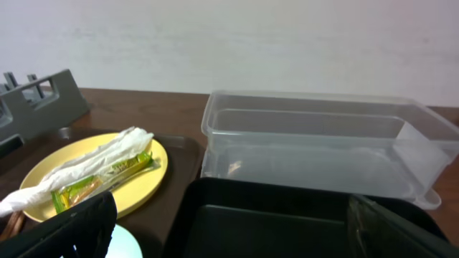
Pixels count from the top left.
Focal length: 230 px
I'm aiming for the yellow plate at <133, 193>: left or right from here?
left

From the tips of the fingers, how far forward along the approach axis is the yellow plate at <133, 193> in metres? Roughly is fine. Digits only.
0.17

